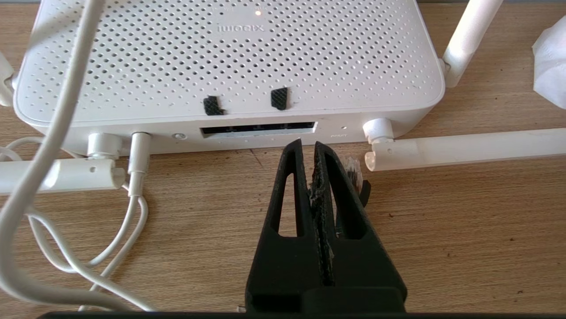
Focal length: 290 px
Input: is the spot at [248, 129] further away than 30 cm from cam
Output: No.
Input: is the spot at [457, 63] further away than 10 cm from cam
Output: Yes.
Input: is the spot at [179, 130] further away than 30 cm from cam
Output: No.
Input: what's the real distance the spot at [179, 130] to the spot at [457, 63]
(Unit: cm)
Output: 15.2 cm.
